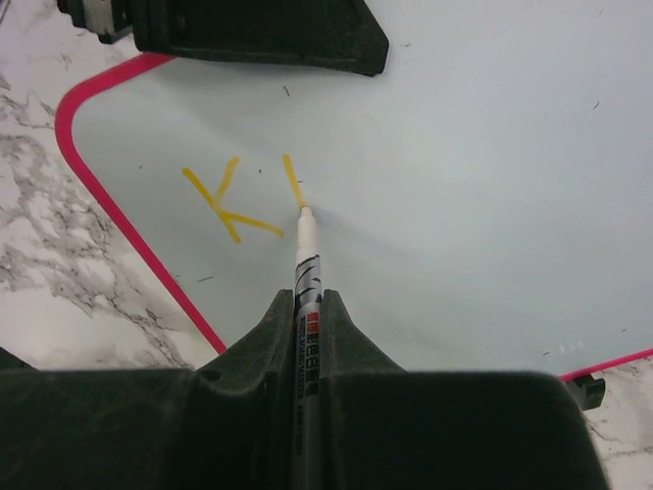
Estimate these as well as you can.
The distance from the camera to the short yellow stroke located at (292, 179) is 18 centimetres.
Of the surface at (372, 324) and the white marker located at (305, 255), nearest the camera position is the white marker located at (305, 255).
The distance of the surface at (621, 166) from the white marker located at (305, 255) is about 17 centimetres.
